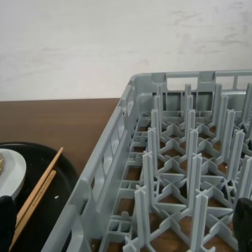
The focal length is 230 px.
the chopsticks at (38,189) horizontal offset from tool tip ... 12.7 cm to the left.
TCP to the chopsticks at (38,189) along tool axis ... 19.2 cm.
